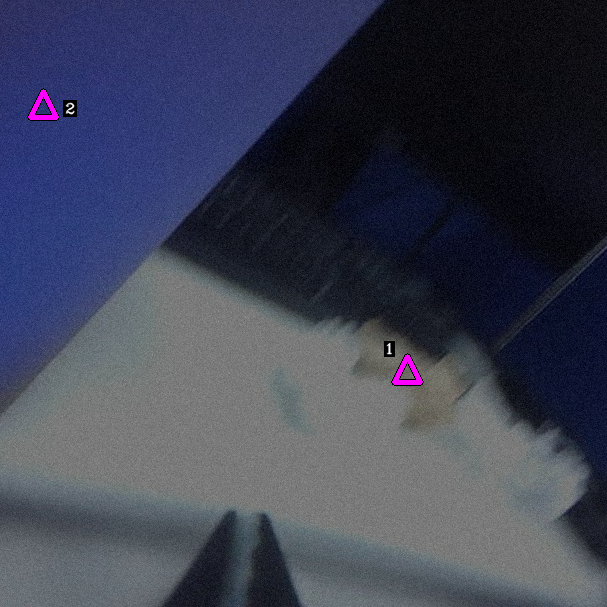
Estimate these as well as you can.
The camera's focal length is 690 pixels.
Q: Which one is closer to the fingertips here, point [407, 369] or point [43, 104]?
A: Point [43, 104]
